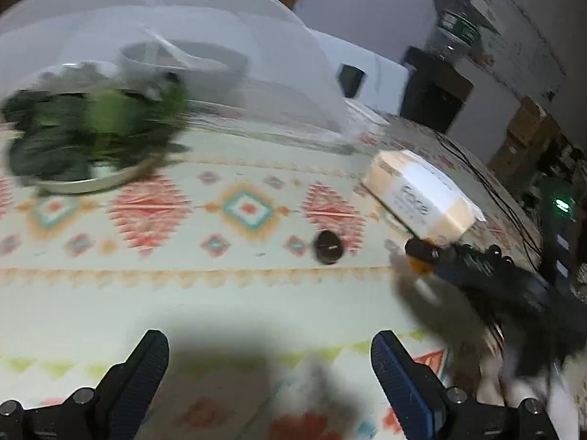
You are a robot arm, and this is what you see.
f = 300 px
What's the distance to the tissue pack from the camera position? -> ~0.292 m.
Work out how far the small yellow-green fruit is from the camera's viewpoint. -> This photo doesn't show any small yellow-green fruit.
